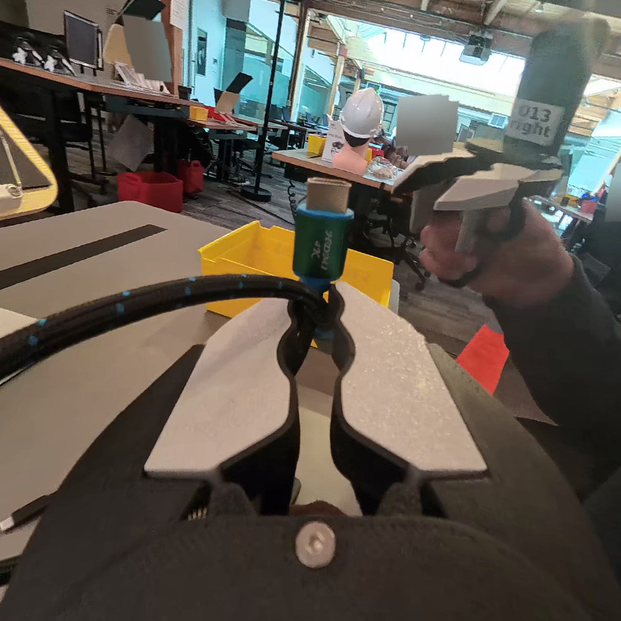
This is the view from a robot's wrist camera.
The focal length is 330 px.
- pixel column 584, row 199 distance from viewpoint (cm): 357.6
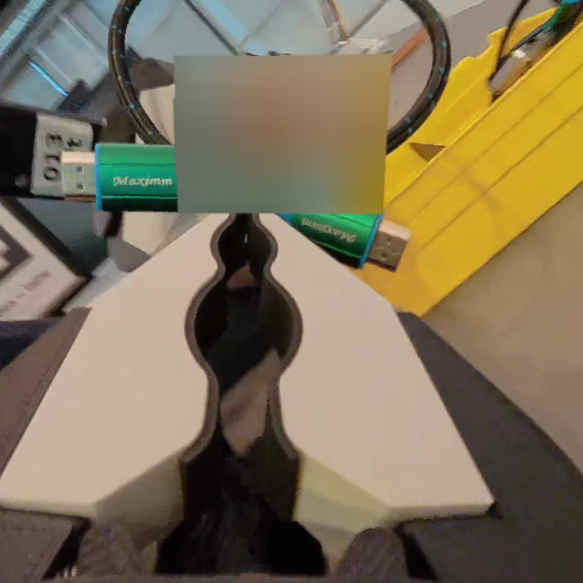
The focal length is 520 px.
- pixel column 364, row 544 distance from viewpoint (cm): 6.2
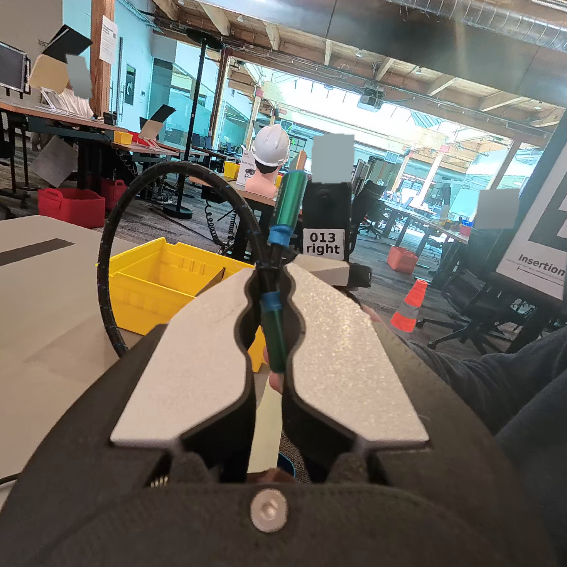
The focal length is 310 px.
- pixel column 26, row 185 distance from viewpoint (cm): 323.2
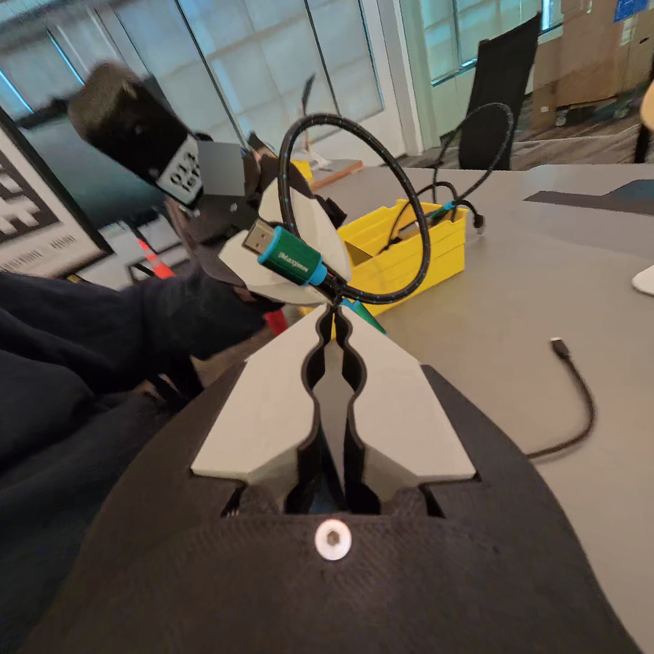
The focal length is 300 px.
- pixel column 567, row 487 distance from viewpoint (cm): 22.3
